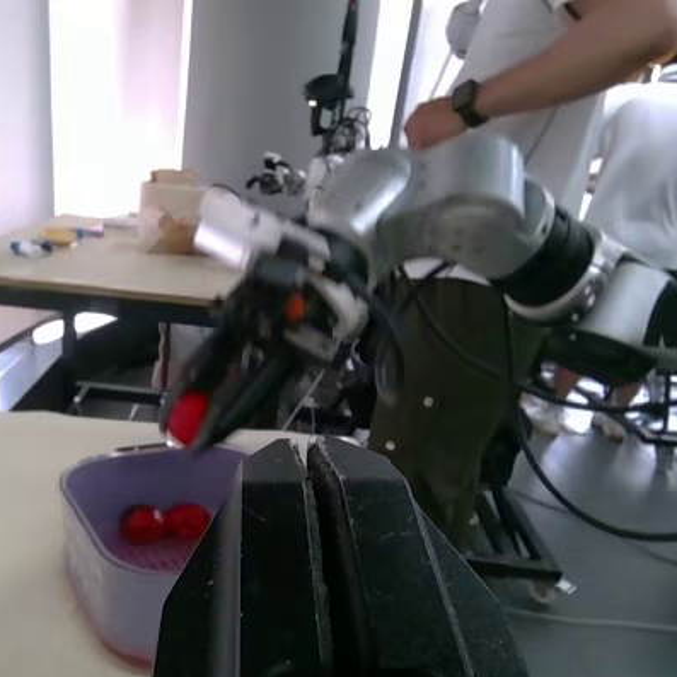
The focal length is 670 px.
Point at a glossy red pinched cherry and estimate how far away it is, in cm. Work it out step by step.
Location: (191, 416)
Edges: (177, 439), (197, 393)
Span in the image = √((197 − 177)² + (439 − 393)²) = 50 px
True span ≈ 2.7 cm
Depth = focal length × true span / span in the image = 670 × 2.7 / 50 = 36.2 cm
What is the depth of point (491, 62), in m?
0.998
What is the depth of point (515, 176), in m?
0.351
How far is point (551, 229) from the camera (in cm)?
36.0
